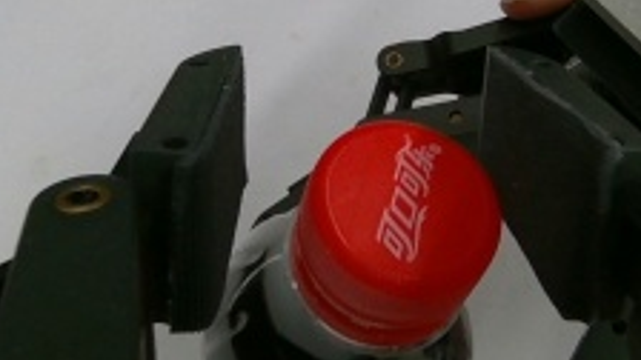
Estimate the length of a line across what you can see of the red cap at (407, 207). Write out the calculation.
Real size ~ 4.0 cm
Endpoints: (329, 327), (451, 140)
Size in pixels = sqrt((451 - 329)**2 + (327 - 140)**2) = 223 px
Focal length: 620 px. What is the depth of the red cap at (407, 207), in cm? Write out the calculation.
Depth = focal length * real size / size in pixels = 620 * 4.0 / 223 = 11.1 cm
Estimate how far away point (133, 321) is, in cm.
5.5
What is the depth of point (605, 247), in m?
0.078
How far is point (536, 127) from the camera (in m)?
0.090
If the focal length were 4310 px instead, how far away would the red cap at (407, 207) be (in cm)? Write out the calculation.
Depth = focal length * real size / size in pixels = 4310 * 4.0 / 223 = 77.3 cm
